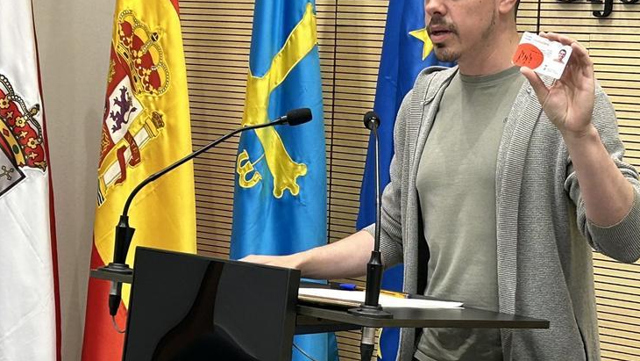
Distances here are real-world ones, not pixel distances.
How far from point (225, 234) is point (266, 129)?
1.91 feet

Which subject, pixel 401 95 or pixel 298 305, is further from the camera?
pixel 401 95

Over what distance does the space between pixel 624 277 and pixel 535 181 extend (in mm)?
1111

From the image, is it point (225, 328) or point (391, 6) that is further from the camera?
point (391, 6)

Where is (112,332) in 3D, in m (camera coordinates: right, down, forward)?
(-0.64, 0.47, 3.34)

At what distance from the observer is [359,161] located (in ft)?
11.1

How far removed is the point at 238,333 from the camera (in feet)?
5.51

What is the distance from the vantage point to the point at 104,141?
3.31m

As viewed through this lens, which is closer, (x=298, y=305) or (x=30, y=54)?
(x=298, y=305)

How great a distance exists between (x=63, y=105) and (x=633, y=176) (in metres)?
2.21

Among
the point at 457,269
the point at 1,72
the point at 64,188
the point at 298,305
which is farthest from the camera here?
the point at 64,188

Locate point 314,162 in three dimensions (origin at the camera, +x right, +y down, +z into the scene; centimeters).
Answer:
(-2, -5, 319)

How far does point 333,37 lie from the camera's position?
3405 mm

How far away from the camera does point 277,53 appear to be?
322 cm

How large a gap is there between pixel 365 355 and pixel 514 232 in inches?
17.3

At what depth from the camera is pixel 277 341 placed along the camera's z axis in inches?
62.6

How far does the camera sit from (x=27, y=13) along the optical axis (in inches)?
120

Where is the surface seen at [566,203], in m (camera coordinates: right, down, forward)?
(0.45, 0.04, 1.94)

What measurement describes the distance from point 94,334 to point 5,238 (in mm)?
490

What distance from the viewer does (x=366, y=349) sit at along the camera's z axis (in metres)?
1.61

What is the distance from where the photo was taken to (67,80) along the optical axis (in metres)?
3.54

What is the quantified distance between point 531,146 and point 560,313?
306mm

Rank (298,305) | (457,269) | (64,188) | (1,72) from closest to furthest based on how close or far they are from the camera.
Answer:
(298,305) → (457,269) → (1,72) → (64,188)
